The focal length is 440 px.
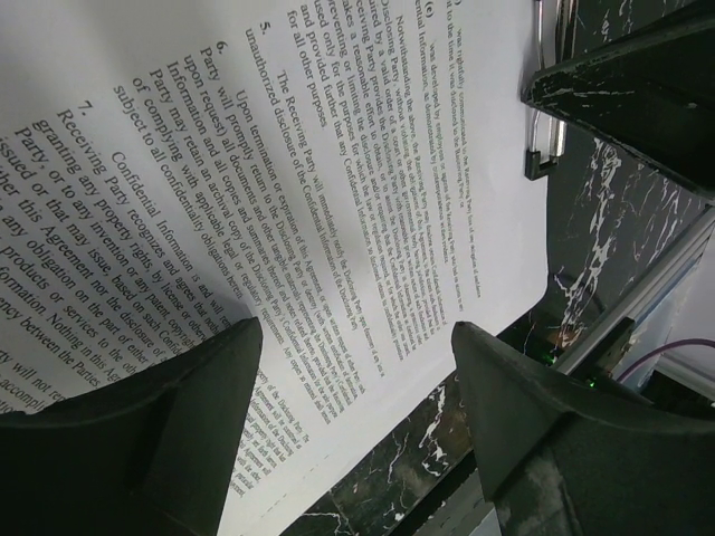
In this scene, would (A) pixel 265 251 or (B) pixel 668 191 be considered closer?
(A) pixel 265 251

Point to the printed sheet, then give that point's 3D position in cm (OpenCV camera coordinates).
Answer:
(335,166), at (-0.8, -3.5, 14.4)

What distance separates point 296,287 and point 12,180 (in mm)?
86

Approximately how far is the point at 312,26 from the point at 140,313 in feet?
0.306

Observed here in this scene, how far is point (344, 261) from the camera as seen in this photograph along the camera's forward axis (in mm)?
166

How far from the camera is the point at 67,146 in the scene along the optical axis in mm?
96

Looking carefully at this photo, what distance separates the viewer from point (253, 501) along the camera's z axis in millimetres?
195

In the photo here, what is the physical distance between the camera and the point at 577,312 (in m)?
0.369

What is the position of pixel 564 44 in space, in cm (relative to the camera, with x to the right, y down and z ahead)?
(8.9, -9.9, 18.7)

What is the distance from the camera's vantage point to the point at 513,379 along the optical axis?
9.3 centimetres

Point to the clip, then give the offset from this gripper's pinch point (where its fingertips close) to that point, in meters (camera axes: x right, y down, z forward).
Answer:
(544, 124), offset (0.087, -0.087, 0.050)

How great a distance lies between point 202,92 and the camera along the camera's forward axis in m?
0.109

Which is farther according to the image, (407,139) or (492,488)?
(407,139)

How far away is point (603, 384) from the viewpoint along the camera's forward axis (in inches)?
16.84

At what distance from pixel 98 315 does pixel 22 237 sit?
27mm

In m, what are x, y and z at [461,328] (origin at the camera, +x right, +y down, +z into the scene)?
(0.032, 0.018, 0.137)

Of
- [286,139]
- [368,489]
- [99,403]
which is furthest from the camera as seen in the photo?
[368,489]

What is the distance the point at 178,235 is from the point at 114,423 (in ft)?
0.221

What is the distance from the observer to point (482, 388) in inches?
4.45
